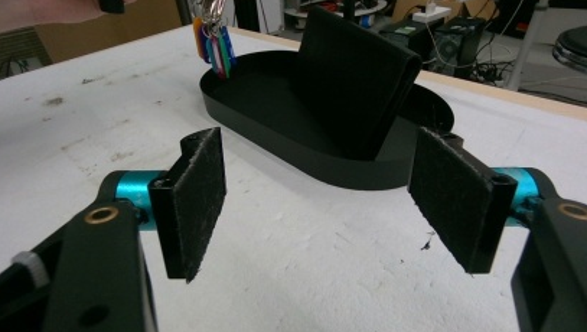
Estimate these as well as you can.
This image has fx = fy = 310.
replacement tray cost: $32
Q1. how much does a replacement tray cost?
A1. a replacement tray costs $32.

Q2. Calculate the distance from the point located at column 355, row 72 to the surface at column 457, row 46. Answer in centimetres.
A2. 157.6 centimeters

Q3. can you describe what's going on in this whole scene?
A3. a pair of black gripper fingers with shiny blue parts is open above a scuffed white table. past them is a black oval tray with a dark, folded-looking object standing in it, and some keys with colorful tags hang near its edge. the background has cables and dark equipment.

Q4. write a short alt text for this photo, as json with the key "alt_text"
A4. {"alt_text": "two black gripper fingers open over a white table, with a black oval tray and a bunch of keys with colorful tags behind them"}

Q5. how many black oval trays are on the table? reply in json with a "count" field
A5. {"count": 1}

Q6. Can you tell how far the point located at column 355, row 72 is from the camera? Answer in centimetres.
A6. 27.8 centimeters

